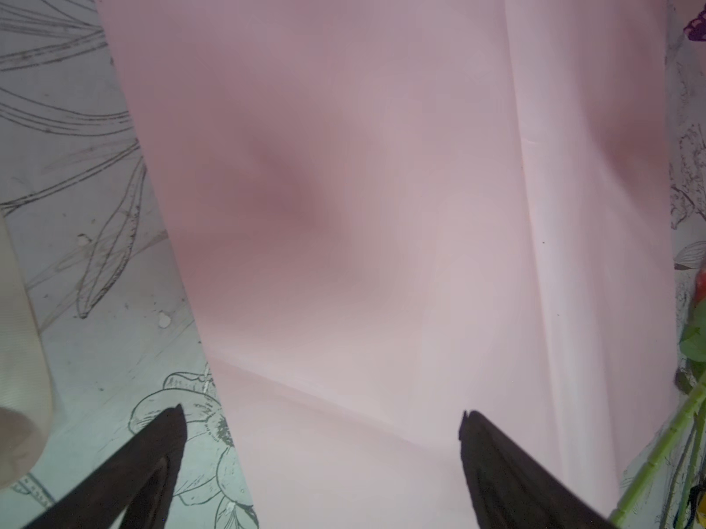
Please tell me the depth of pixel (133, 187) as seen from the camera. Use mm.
Looks like 118 mm.
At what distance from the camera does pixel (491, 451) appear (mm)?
82 mm or so.
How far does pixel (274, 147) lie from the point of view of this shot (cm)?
It's roughly 14.8 cm from the lens.
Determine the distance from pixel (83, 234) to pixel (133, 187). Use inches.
~1.0 in
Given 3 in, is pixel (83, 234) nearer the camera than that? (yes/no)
No
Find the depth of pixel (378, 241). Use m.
Close to 0.184 m.
